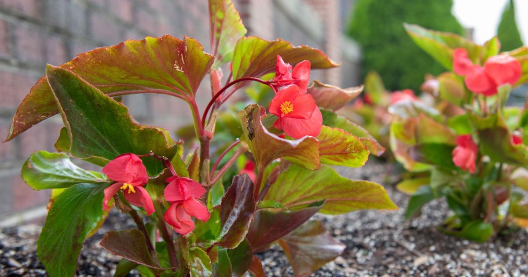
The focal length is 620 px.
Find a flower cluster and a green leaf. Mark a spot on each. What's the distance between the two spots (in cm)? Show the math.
Flower cluster: at (295, 100), depth ≈ 36.2 cm
Green leaf: at (124, 74), depth ≈ 38.6 cm
Offset in the image plane ≈ 10.6 cm
Depth offset = 38.6 - 36.2 = 2.4 cm
Straight-line distance = √(offset in the image plane² + depth offset²) = √(10.6² + 2.4²) = 10.9 cm
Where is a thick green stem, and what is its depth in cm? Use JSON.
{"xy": [166, 234], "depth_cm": 42.3}
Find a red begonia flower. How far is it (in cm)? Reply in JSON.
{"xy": [128, 181], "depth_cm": 35.1}
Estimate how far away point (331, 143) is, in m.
0.390
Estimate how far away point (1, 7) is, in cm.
63.2
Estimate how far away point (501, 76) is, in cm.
54.9
